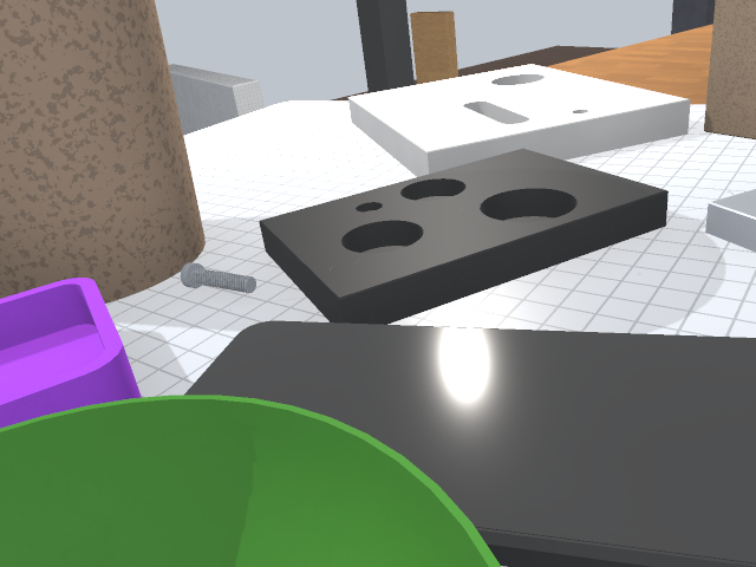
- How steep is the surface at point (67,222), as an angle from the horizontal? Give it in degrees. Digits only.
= 87
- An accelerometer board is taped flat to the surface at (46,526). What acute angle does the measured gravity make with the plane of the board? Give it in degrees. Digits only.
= 30
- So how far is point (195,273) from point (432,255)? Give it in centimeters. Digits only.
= 9.0
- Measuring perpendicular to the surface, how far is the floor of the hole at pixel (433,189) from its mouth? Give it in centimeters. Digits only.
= 0.8
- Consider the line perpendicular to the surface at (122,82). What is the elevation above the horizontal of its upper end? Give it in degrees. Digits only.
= 3
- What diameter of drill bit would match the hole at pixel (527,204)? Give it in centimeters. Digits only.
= 3.5
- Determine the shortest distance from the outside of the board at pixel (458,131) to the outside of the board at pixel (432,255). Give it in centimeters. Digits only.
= 1.1
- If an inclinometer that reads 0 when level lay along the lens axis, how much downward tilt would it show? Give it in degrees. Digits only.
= 26
